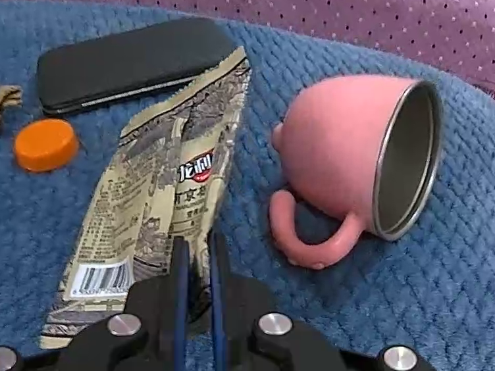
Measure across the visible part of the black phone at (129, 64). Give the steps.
Real size ≈ 15.8 cm
Opposite edges: (36, 87), (233, 40)
Size in pixels = √((233 − 36)² + (87 − 40)²) = 203 px
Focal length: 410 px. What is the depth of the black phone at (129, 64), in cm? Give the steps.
Distance = focal length × real size ÷ size in pixels = 410 × 15.8 ÷ 203 = 31.9 cm
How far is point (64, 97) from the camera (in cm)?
27.3
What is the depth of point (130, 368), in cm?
6.8
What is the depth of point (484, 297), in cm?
14.7
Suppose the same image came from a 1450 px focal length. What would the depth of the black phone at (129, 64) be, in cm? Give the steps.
Distance = focal length × real size ÷ size in pixels = 1450 × 15.8 ÷ 203 = 112.9 cm
